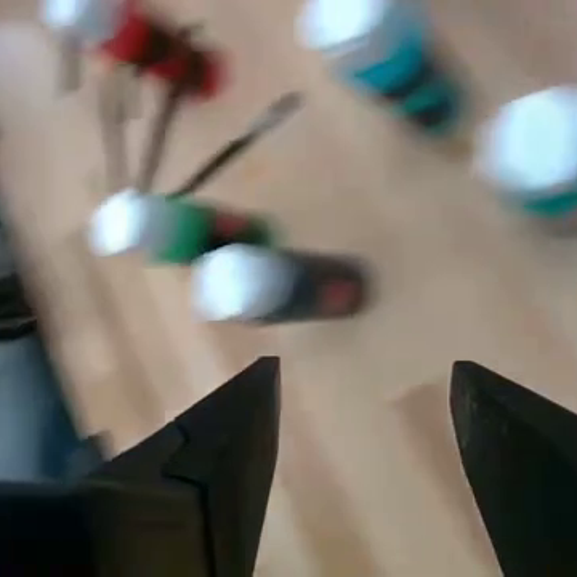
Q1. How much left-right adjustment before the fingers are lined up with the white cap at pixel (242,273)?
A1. left by 3.8 centimetres

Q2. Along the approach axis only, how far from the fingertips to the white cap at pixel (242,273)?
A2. approx. 8.0 centimetres

